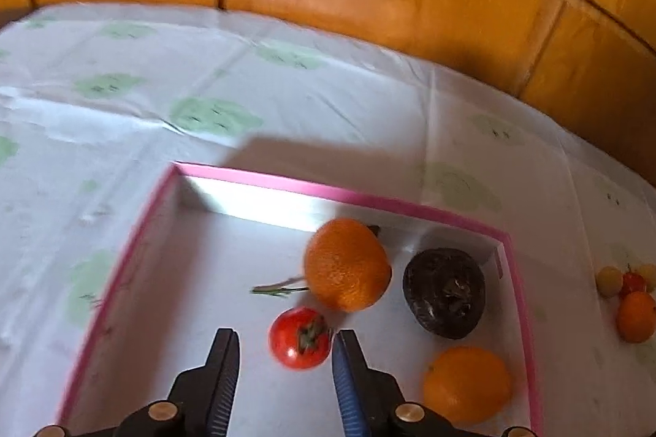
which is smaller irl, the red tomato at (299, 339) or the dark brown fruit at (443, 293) The red tomato.
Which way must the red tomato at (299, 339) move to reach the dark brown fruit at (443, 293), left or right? Right.
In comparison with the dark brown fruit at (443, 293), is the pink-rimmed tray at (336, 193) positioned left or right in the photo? Left.
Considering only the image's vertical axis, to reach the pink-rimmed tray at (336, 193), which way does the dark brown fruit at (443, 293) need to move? Up.
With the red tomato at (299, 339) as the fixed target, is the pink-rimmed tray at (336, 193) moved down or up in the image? Down.
